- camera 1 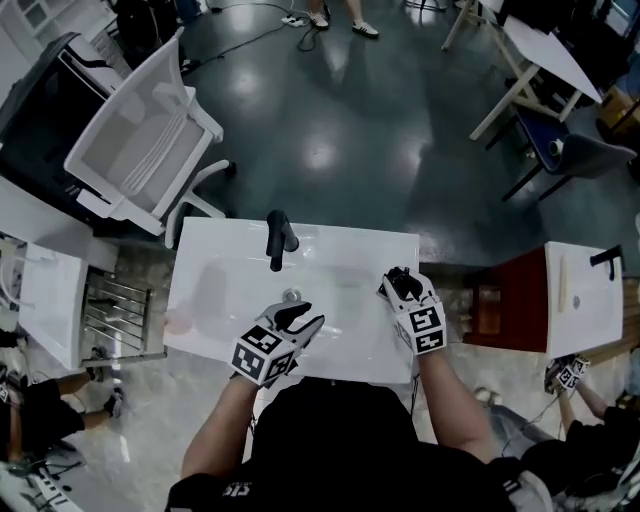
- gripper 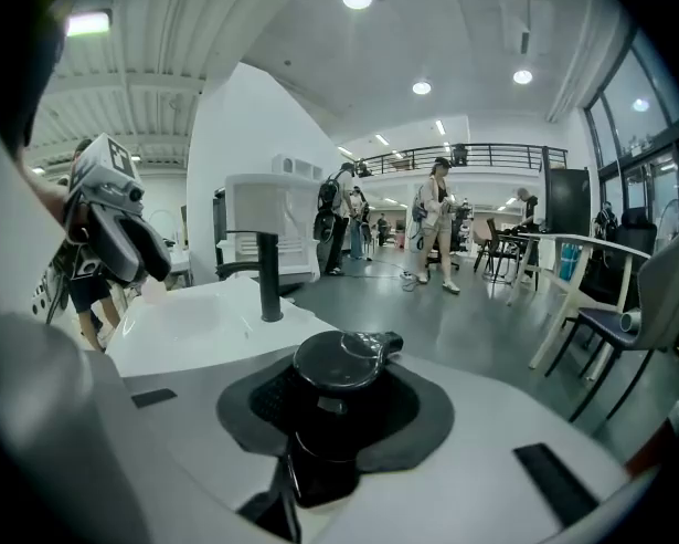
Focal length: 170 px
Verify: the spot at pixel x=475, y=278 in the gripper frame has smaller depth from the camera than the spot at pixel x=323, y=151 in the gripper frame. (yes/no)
Yes
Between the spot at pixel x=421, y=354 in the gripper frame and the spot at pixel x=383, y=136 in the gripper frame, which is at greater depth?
The spot at pixel x=383, y=136 in the gripper frame
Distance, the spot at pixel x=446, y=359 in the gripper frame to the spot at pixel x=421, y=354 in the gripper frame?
Roughly 0.15 metres
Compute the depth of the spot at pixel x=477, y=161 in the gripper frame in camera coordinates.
Roughly 3.43 metres
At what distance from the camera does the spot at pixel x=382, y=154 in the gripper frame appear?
Roughly 5.17 metres
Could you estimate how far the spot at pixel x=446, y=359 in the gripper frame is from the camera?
Roughly 0.81 metres
